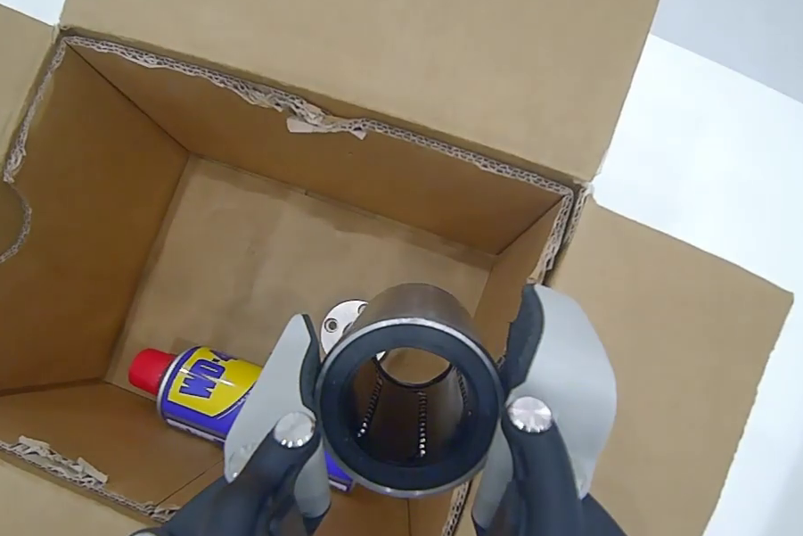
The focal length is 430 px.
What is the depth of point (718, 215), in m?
0.37
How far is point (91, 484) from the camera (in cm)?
21.9
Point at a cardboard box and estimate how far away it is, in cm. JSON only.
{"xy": [336, 83], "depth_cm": 21.4}
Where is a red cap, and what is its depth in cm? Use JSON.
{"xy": [146, 371], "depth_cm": 32.2}
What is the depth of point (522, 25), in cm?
20.3
